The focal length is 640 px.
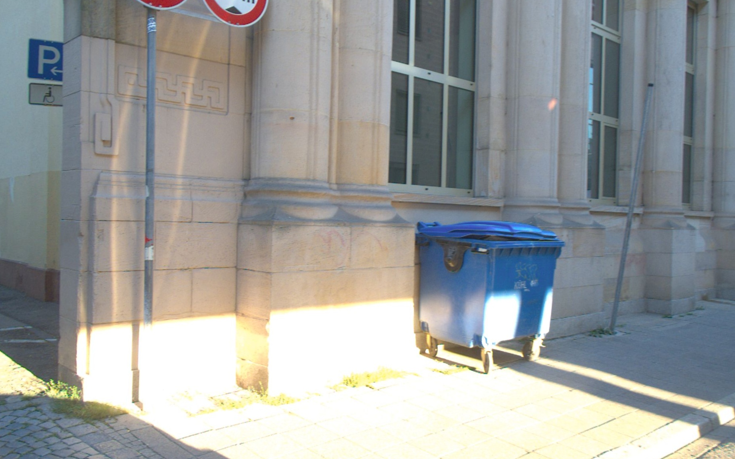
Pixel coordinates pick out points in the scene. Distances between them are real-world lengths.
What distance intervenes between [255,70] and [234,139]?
0.60m

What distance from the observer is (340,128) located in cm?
565

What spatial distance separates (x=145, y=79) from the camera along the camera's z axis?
485 centimetres

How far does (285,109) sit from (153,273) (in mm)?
1605

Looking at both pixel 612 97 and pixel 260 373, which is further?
pixel 612 97

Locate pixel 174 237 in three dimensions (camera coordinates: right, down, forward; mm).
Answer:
(-1461, 59, 4893)

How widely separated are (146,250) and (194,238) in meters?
0.40

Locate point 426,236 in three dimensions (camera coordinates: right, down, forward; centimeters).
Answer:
(59, 7, 651)

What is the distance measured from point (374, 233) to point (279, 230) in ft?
3.33

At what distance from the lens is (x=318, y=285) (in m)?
5.21

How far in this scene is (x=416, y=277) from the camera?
658 cm

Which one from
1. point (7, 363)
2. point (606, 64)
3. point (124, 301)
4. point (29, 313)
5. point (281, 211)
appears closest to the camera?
point (124, 301)

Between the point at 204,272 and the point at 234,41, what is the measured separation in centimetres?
182

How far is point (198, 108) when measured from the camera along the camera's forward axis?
200 inches

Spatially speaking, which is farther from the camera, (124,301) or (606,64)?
(606,64)

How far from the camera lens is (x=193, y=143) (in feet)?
16.7

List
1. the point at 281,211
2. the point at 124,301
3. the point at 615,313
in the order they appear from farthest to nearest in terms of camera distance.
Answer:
the point at 615,313, the point at 281,211, the point at 124,301

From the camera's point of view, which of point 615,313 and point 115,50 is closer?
point 115,50

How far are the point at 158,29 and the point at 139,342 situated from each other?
2.18 metres

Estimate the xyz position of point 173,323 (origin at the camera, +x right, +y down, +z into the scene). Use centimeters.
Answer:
(-146, 68, 487)

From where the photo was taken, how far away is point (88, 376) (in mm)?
4557

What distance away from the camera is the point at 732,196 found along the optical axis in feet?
40.0

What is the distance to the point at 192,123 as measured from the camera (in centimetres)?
509
